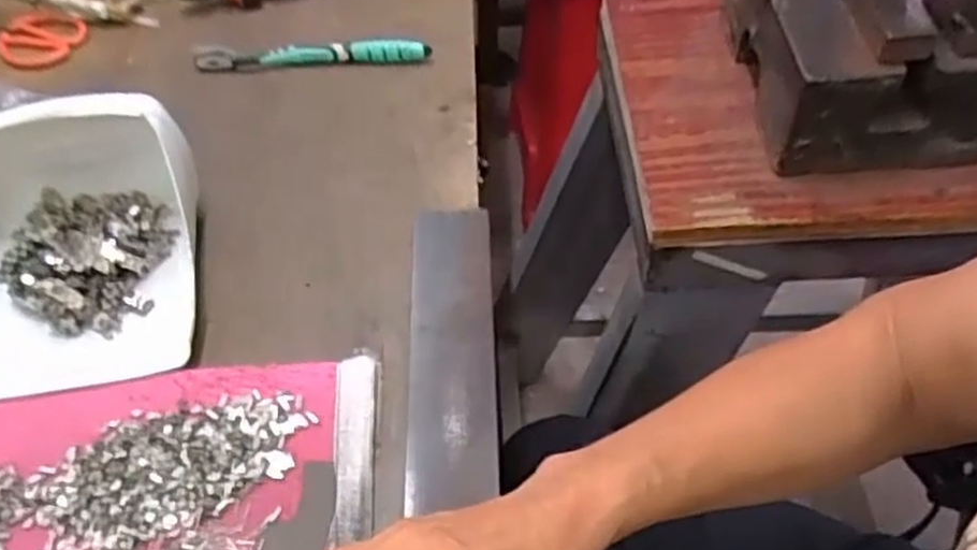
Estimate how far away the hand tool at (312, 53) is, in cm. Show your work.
Edges: (194, 59), (431, 49)
Actual size across the line of sight ≈ 18.8 cm
Size in the image = √((431 - 194)² + (59 - 49)²) = 237 px
Focal length ≈ 820 px
Depth = focal length × actual size / size in the image = 820 × 18.8 / 237 = 65.0 cm
